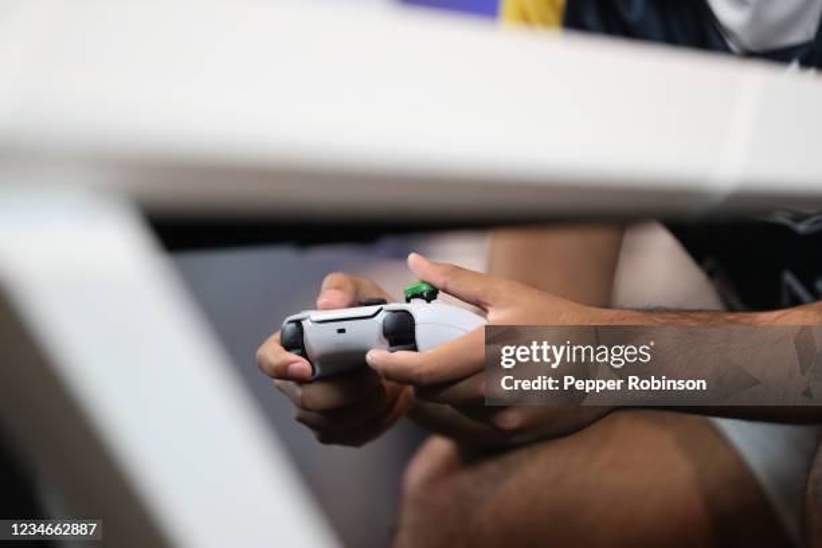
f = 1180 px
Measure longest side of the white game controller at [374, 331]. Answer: 5.9 inches
